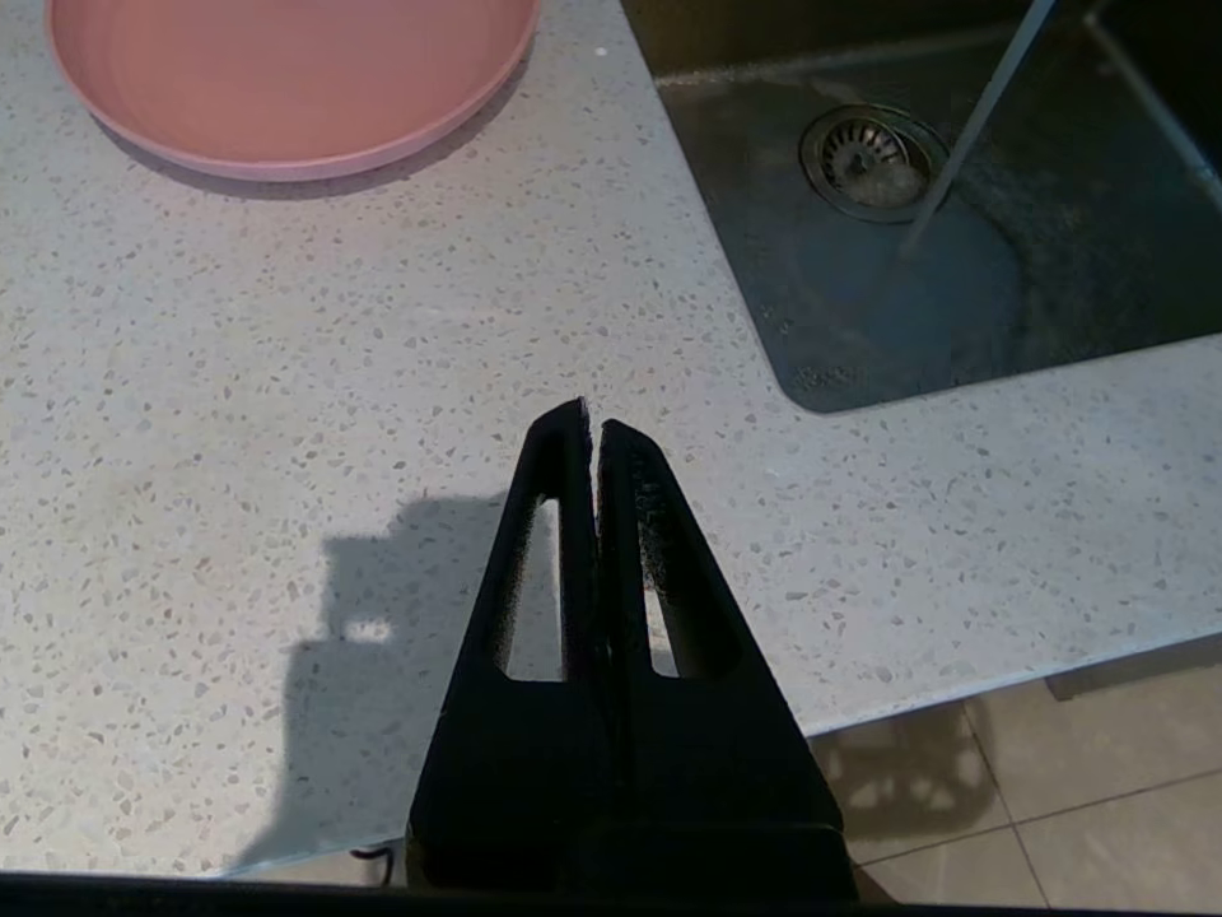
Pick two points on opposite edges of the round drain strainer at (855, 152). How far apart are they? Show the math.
Physical span ≈ 10.2 cm
Edge pixels: (809, 127), (926, 192)
Span in the image = √((926 - 809)² + (192 - 127)²) = 134 px
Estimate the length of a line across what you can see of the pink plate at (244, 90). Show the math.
Physical span ≈ 15.9 cm
Edge pixels: (75, 90), (497, 90)
Span in the image = 497 - 75 = 422 px
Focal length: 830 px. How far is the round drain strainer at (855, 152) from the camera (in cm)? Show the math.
Depth = focal length × physical span / span in the image = 830 × 10.2 / 134 = 63.2 cm
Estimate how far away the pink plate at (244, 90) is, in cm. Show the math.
Depth = focal length × physical span / span in the image = 830 × 15.9 / 422 = 31.3 cm
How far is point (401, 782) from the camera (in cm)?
24.1
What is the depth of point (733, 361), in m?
0.299
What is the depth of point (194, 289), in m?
0.305
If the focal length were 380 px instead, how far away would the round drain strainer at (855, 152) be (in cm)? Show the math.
Depth = focal length × physical span / span in the image = 380 × 10.2 / 134 = 28.9 cm
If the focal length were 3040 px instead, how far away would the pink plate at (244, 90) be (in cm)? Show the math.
Depth = focal length × physical span / span in the image = 3040 × 15.9 / 422 = 114.5 cm
